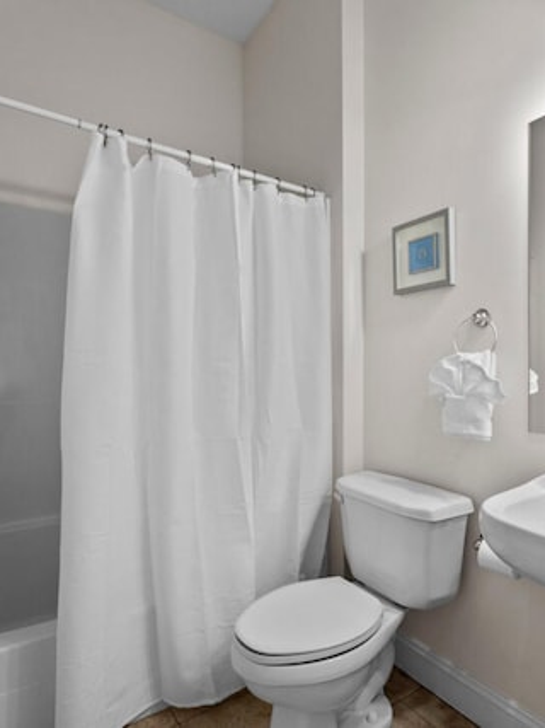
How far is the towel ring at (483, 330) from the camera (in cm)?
142.2
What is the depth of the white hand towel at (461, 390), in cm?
138.0
